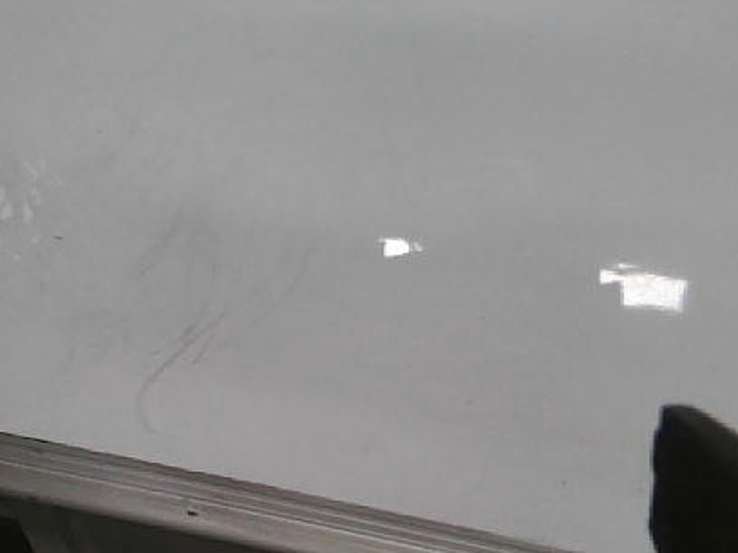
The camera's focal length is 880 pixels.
Prompt: How far into the scene is the spot at 22,295, counting from the camera, in metres?
Response: 0.290

Prompt: How far from the camera would you say the spot at 377,490 is, in metres?
Response: 0.280

Prompt: Find the depth of the board located at 368,33. (Unit: metres)
Response: 0.264

Prompt: Need depth of the spot at 84,393 from the camera. (Unit: metres)
Response: 0.290

Prompt: Which object has the greater depth, the spot at 668,534 or the spot at 9,371?
Response: spot at 9,371

